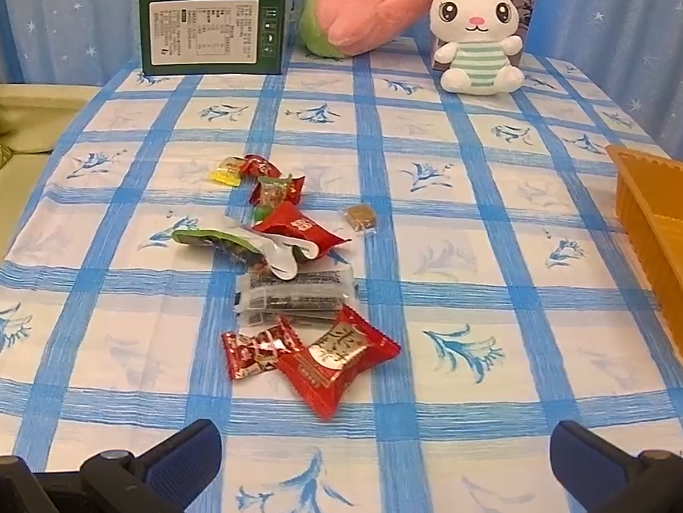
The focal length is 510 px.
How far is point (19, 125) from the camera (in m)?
0.97
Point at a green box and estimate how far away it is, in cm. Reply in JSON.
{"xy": [213, 17], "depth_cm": 56.3}
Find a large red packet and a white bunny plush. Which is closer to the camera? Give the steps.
Large red packet: at (318, 370), depth ≈ 30.4 cm
White bunny plush: at (476, 20), depth ≈ 59.2 cm
Compare the depths: 30.4 < 59.2
Closer: large red packet
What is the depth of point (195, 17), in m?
0.56
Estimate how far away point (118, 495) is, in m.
0.07
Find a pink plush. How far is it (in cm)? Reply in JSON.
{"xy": [352, 11], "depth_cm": 63.1}
